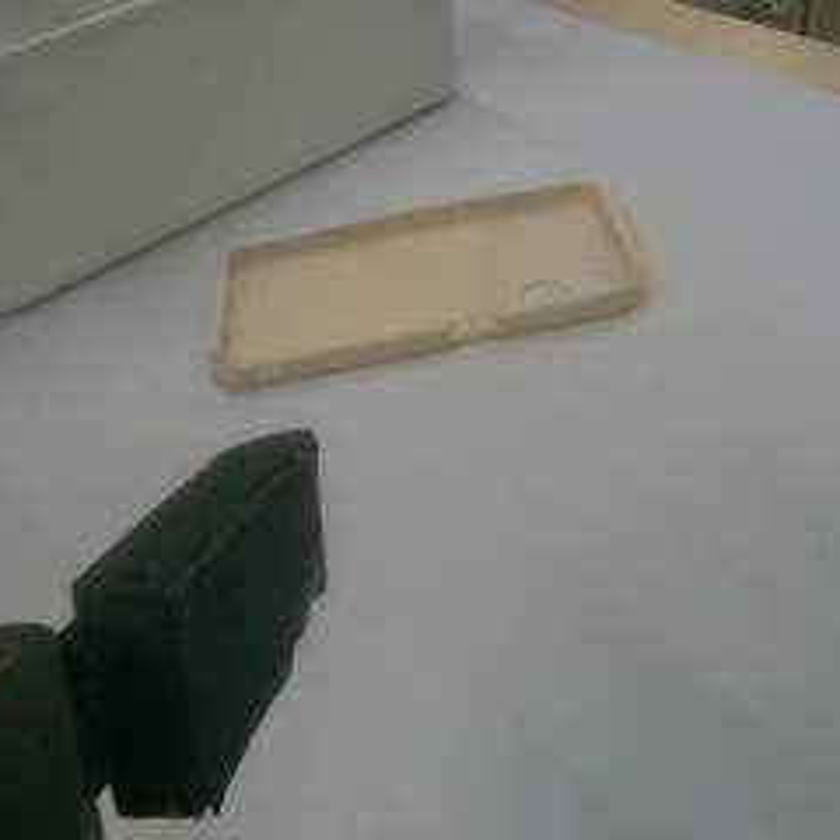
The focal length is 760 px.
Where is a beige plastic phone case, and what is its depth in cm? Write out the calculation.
Location: (383, 288)
Endpoints: (219, 323), (630, 239)
Size in pixels = sqrt((630 - 219)^2 + (323 - 239)^2) = 419 px
Real size ≈ 16.9 cm
Depth = focal length * real size / size in pixels = 760 * 16.9 / 419 = 30.7 cm
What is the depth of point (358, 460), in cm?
25.3
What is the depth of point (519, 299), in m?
0.299
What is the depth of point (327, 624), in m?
0.215
